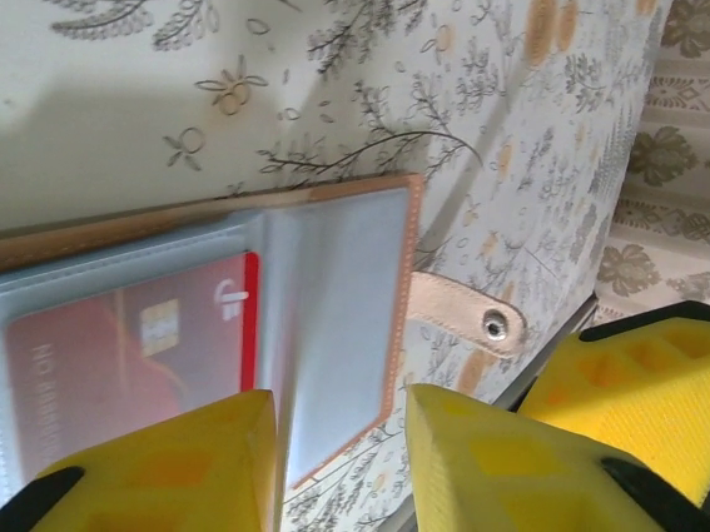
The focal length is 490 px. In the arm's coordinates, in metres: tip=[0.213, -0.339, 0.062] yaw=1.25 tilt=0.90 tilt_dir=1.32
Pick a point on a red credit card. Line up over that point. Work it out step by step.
Red credit card: pixel (104, 366)
Going straight down, the gripper lands at: (221, 343)
Offset right in the picture ≈ -0.028 m
Offset up in the picture ≈ 0.010 m, after correcting for the viewing angle (in raw pixels, the point is below the landing spot)
Picture right, in the arm's axes = (cos(yaw), sin(yaw)) = (cos(1.25), sin(1.25)) = (0.315, 0.949)
Picture up, in the arm's axes = (-sin(yaw), cos(yaw)) = (-0.949, 0.315)
Move = offset right * picture right + offset up * picture up = -0.028 * (0.315, 0.949) + 0.010 * (-0.949, 0.315) = (-0.018, -0.023) m
New position = tip + move = (0.213, -0.339) + (-0.018, -0.023) = (0.195, -0.362) m
Length of the move = sqrt((-0.018)^2 + (-0.023)^2) = 0.029 m
Lined up before the move (within 0.02 m)? 0.029 >= 0.02, so no
